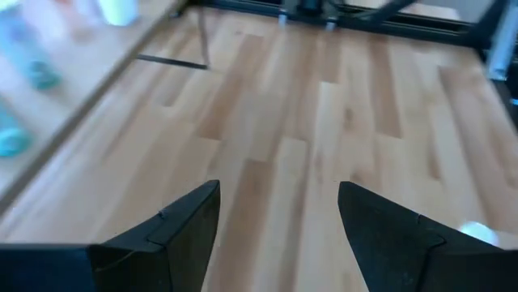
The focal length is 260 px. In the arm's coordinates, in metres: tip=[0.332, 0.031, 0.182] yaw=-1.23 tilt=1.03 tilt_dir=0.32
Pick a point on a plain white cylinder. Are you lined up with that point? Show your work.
Plain white cylinder: at (117, 11)
Going straight down, the gripper lands at: (263, 290)
Gap right in the picture ≈ -0.157 m
Gap up in the picture ≈ 0.222 m
Picture right, in the arm's axes = (cos(yaw), sin(yaw)) = (cos(-1.23), sin(-1.23)) = (0.334, -0.942)
Picture up, in the arm's axes = (-sin(yaw), cos(yaw)) = (0.942, 0.334)
Move = gap right · picture right + gap up · picture up = -0.157 · (0.334, -0.942) + 0.222 · (0.942, 0.334) = (0.157, 0.222) m
New position = tip + move = (0.332, 0.031) + (0.157, 0.222) = (0.489, 0.253) m
Distance to move = √(0.157² + 0.222²) = 0.272 m
Lined up (within 0.02 m)? 0.272 ≥ 0.02, so no
